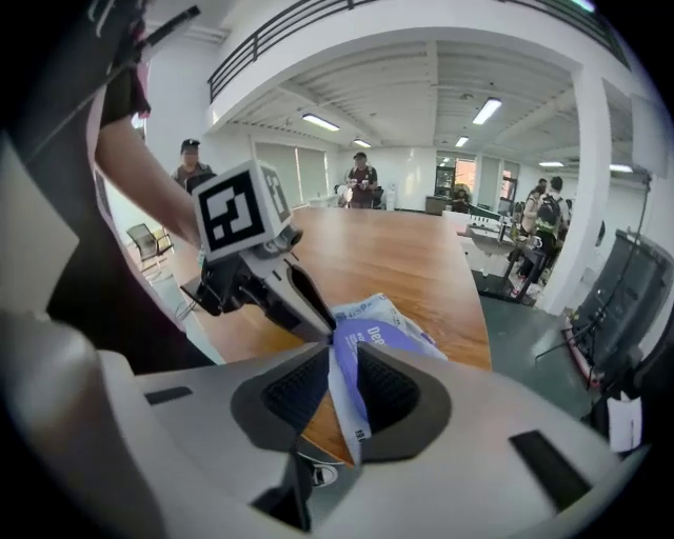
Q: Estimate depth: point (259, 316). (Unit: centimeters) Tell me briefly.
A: It's 23.2 centimetres away.
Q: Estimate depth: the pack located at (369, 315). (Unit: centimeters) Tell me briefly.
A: It's 19.8 centimetres away.
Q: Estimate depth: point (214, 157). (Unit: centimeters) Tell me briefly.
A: It's 254.5 centimetres away.
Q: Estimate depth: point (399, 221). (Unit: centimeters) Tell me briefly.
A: It's 67.2 centimetres away.
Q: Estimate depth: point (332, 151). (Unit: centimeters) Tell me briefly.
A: It's 584.7 centimetres away.
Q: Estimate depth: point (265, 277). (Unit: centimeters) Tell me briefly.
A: It's 12.8 centimetres away.
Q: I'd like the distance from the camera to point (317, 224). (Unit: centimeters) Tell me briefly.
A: It's roughly 68.6 centimetres from the lens.
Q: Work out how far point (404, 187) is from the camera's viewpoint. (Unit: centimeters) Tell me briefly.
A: Point (404, 187) sits about 573.8 centimetres away.
